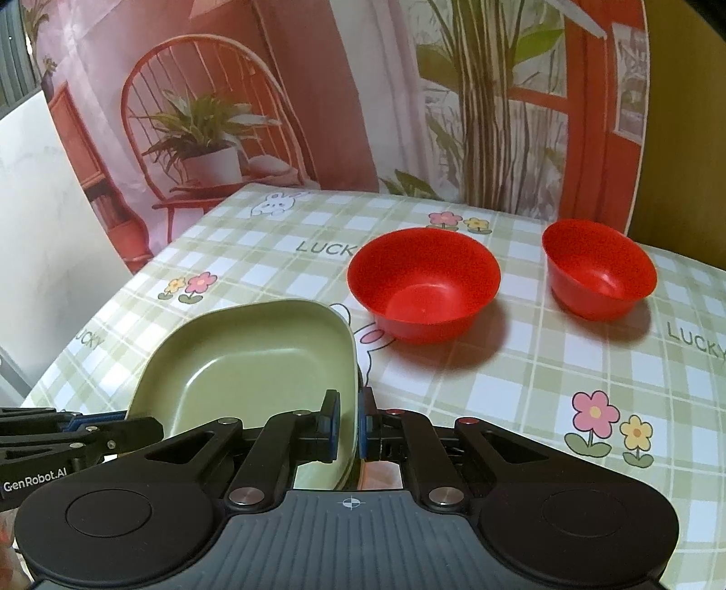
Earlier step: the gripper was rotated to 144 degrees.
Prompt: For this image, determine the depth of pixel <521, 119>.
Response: 33.7 centimetres.

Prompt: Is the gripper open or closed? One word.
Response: Closed

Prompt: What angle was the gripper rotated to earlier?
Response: The gripper was rotated to 144 degrees.

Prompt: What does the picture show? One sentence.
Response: A black robot gripper is at the edge of a pale green dish on a checked tablecloth, with two red bowls nearby.

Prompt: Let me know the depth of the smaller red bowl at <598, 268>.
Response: 27.8 centimetres.

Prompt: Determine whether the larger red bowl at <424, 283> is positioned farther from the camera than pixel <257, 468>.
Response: Yes.

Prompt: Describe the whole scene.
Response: A black gripper reaches over a table with a green and white checked cloth decorated with flowers and rabbits. A pale green dish is at the gripper's jaws, and two red bowls sit farther back. Behind the table is a printed backdrop showing a chair, plants and a red-framed window or door.

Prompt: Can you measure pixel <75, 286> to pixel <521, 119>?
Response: 127.0 centimetres.

